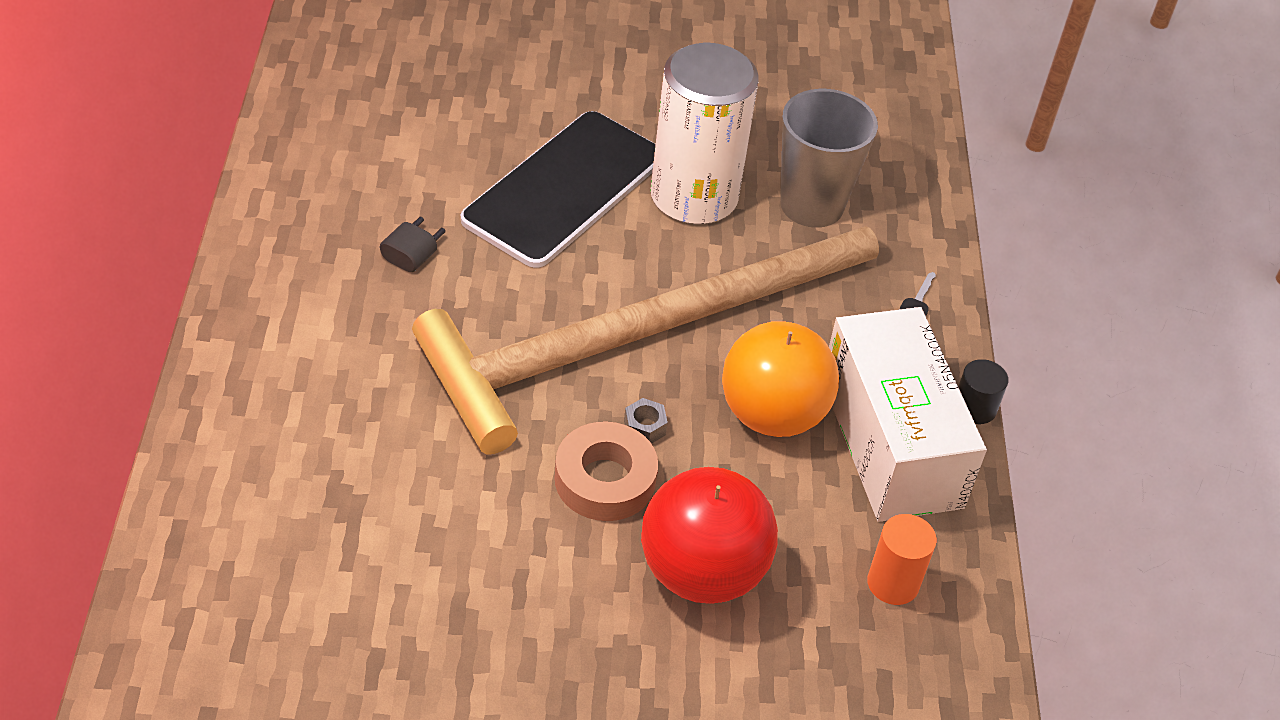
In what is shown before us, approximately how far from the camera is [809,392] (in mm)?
1067

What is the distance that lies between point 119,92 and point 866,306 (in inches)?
26.95

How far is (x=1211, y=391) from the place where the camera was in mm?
2064

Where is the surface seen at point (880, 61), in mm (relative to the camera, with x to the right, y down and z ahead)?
(197, -245, 1382)

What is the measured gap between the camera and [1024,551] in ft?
6.18

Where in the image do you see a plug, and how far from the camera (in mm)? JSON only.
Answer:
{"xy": [409, 245], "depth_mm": 1175}

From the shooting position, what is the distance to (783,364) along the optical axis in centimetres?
106.5

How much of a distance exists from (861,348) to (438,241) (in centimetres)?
32.2

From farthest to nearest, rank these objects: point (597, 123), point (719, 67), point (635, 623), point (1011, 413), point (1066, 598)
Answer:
1. point (1011, 413)
2. point (1066, 598)
3. point (597, 123)
4. point (719, 67)
5. point (635, 623)

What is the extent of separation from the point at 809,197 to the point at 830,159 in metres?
0.04

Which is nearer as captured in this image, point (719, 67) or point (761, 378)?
point (761, 378)

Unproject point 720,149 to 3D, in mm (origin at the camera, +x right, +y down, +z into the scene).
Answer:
(56, -148, 1181)

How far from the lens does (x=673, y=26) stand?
1391 mm

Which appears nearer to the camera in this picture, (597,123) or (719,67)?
(719,67)

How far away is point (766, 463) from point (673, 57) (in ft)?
0.96

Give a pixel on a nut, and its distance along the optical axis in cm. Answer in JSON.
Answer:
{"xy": [650, 413], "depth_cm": 111.0}

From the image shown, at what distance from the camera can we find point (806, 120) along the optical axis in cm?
123.3

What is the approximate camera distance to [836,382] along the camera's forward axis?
1.09 meters

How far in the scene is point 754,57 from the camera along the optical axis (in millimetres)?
1373
